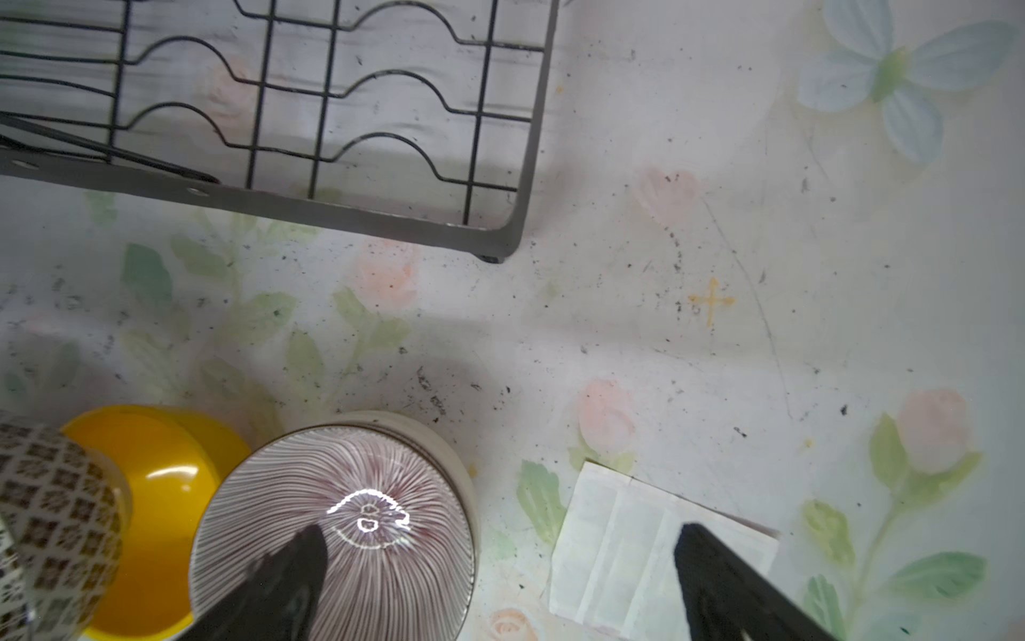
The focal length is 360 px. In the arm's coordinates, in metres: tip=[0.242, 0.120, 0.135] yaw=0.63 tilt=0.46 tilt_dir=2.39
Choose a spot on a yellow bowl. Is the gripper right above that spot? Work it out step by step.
Yellow bowl: at (172, 450)
Spot straight below the gripper: (517, 422)
Error right in the image ≈ -0.204 m
Error up in the image ≈ -0.011 m
Image right, in the arm's axes = (cos(yaw), sin(yaw)) = (cos(0.63), sin(0.63)) = (0.808, 0.589)
Image up, in the arm's axes = (-sin(yaw), cos(yaw)) = (-0.589, 0.808)
Move = error right × image right + error up × image up = -0.204 × (0.808, 0.589) + (-0.011) × (-0.589, 0.808) = (-0.158, -0.129) m
Target = tip + move = (0.242, 0.120) + (-0.158, -0.129) = (0.084, -0.009) m
Distance to move = √((-0.158)² + (-0.129)²) = 0.204 m
Lined up (within 0.02 m)? 0.204 ≥ 0.02, so no
